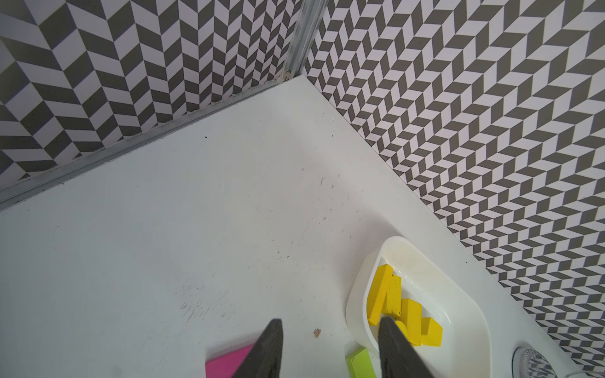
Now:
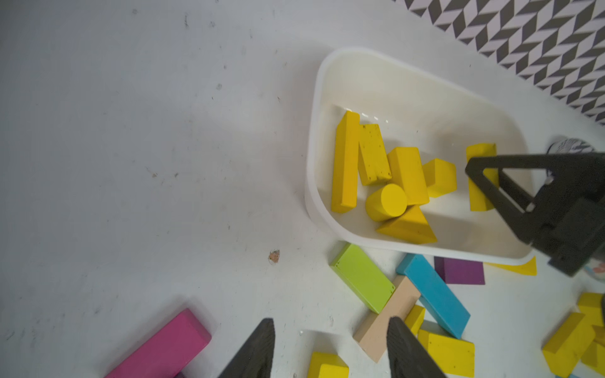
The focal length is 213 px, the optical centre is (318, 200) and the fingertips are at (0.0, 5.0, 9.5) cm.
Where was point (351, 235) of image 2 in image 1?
[373, 341]
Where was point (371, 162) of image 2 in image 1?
[391, 300]
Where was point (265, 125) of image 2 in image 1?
[339, 249]
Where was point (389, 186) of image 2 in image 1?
[398, 321]
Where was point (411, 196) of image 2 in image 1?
[410, 336]
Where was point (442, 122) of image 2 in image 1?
[442, 297]
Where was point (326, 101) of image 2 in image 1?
[380, 255]
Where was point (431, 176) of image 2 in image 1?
[425, 328]
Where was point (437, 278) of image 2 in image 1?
out of view
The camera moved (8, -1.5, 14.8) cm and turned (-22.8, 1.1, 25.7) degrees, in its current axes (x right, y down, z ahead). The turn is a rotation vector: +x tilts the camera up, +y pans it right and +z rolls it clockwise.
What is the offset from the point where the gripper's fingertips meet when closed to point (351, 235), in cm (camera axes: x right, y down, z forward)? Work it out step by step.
Same point in image 1: (373, 341)
Lens distortion: small, but non-square pixels can throw off triangulation
Depth by eye ≈ 15.1 cm
Right of the camera ≈ 2.3 cm
Down from the camera ≈ 2.3 cm
Offset = (right, down, depth) − fingertips = (2.3, 2.3, 15.1) − (0.0, 5.0, 9.5) = (2.3, -2.7, 5.6) cm
Is that point where the fingertips would close? no
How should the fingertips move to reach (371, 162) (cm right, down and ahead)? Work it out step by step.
Same point in image 1: (391, 300)
Lens distortion: small, but non-square pixels can throw off triangulation
Depth by eye ≈ 22.3 cm
Right of the camera ≈ 5.6 cm
Down from the camera ≈ -3.8 cm
Offset = (right, down, depth) − fingertips = (5.6, -3.8, 22.3) − (0.0, 5.0, 9.5) = (5.6, -8.8, 12.8) cm
Is that point where the fingertips would close? no
